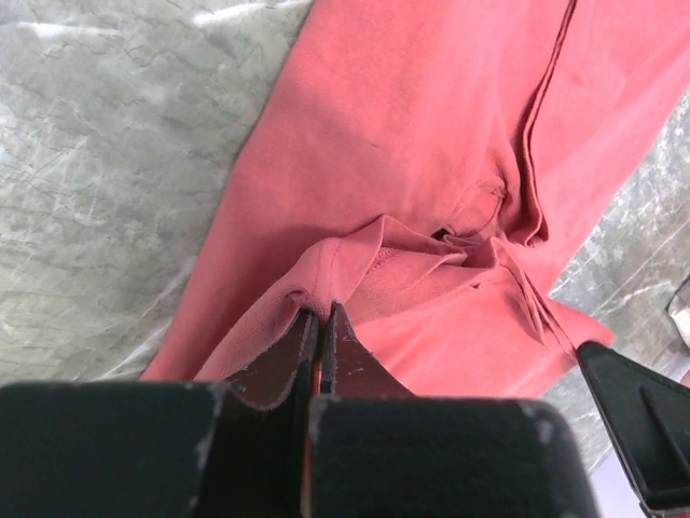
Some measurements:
In this photo, of pixel <596, 290> and pixel <315, 297>, the one closer to the camera is pixel <315, 297>.
Comparing how far pixel <484, 362> and pixel <122, 231> are from the camera, the farther is pixel <484, 362>.
Comparing pixel <478, 370> and pixel <668, 308>, the smaller distance from the camera belongs to pixel <478, 370>.
Pixel <607, 166> has a depth from the camera of 261 millimeters.
